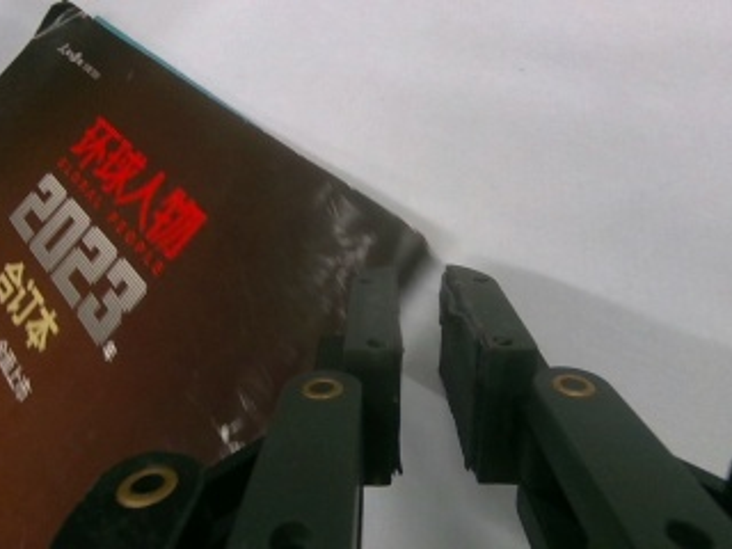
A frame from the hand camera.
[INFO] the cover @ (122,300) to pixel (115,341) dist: 13 millimeters
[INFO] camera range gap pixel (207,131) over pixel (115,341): 28 millimeters
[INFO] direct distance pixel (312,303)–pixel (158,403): 44 millimeters
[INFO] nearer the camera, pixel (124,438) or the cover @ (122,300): pixel (124,438)
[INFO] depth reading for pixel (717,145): 107 millimeters
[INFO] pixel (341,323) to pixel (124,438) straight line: 60 millimeters
